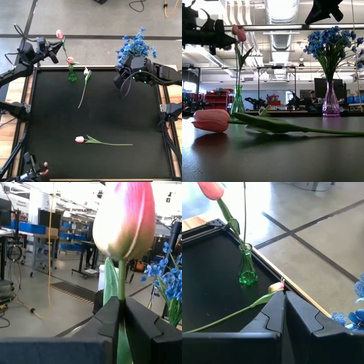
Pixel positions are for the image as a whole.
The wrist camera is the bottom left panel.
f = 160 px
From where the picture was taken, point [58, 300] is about 2.94 m away.
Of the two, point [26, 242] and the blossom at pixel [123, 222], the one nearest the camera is the blossom at pixel [123, 222].
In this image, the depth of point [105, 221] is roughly 0.09 m.
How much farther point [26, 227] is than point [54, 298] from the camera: 0.74 m.
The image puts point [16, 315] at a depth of 2.32 m.
